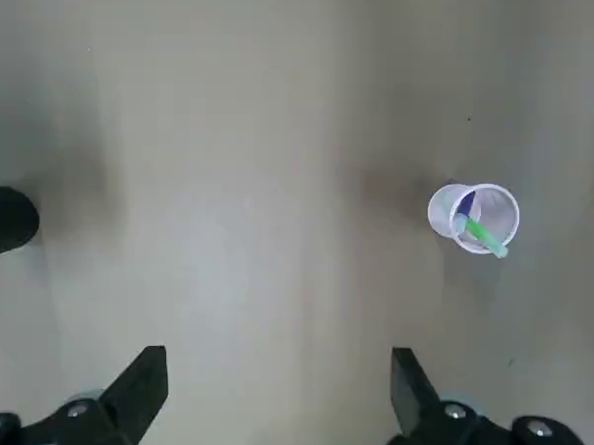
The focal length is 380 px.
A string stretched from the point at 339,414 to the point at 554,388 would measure 14.1 inches.
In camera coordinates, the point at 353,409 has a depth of 24.4 inches.
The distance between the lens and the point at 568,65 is 21.5 inches.
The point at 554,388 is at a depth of 24.2 inches.
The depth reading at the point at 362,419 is 24.5 inches.
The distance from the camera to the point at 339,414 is 24.4 inches.
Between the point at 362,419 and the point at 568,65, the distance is 24.8 inches.
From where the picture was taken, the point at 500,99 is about 21.8 inches away.
